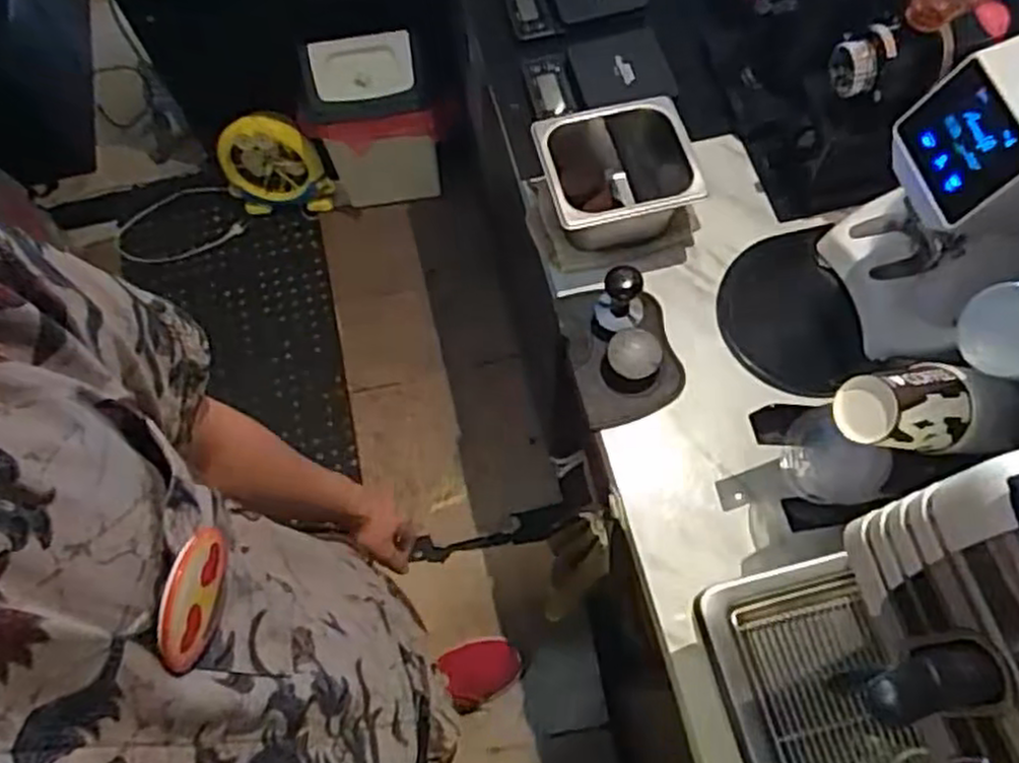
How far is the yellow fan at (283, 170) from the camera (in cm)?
181.8
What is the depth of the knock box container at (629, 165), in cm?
92.2
